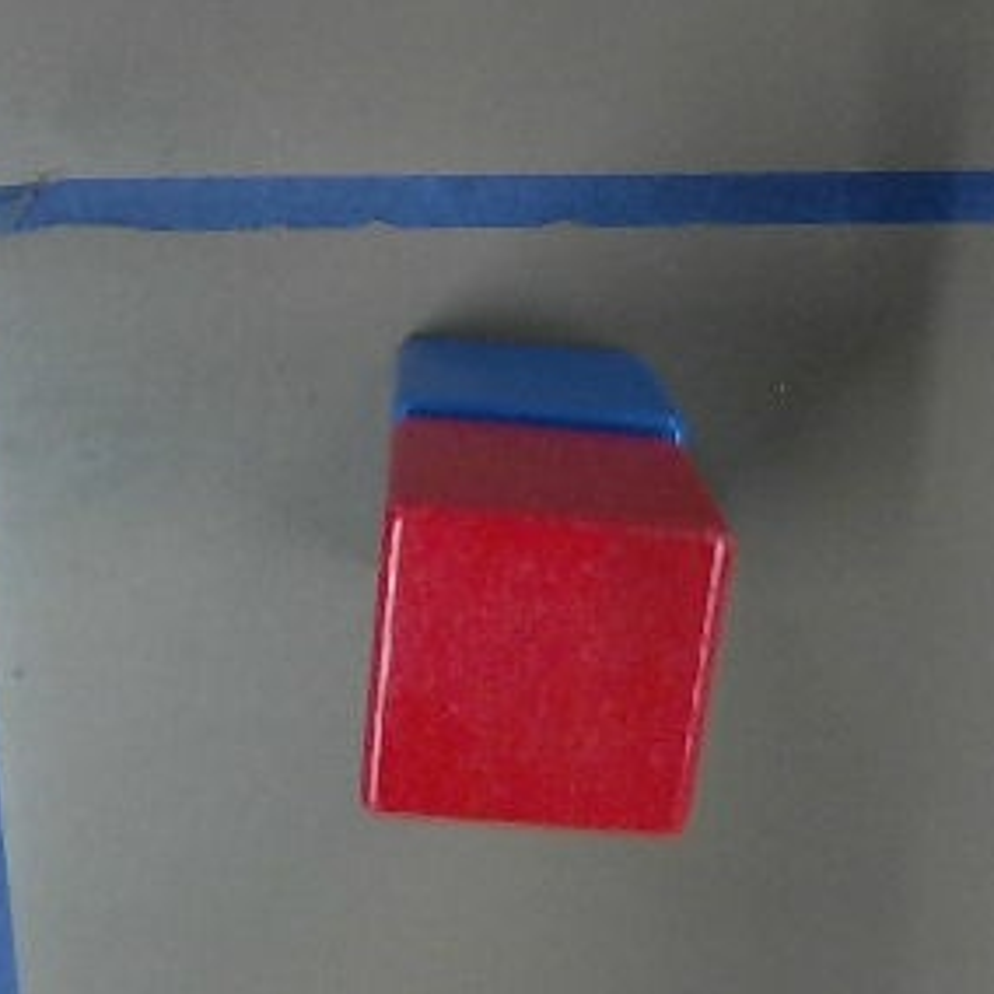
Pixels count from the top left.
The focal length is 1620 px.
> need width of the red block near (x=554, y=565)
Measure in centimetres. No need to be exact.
Maybe 5 centimetres.
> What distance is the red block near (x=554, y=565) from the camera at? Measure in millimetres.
Close to 229 millimetres.
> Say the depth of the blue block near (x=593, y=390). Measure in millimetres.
286 millimetres.
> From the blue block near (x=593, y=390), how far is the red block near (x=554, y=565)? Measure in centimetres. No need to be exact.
Best guess: 6 centimetres.
